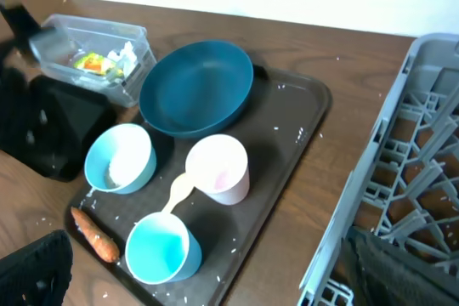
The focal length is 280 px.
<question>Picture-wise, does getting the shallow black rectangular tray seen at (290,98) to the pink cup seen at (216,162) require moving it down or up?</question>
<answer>down</answer>
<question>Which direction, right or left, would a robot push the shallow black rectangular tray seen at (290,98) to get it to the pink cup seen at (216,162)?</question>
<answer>left</answer>
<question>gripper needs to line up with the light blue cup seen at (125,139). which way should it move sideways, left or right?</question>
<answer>left</answer>
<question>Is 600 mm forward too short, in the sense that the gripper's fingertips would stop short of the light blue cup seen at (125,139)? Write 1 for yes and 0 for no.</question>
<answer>0</answer>
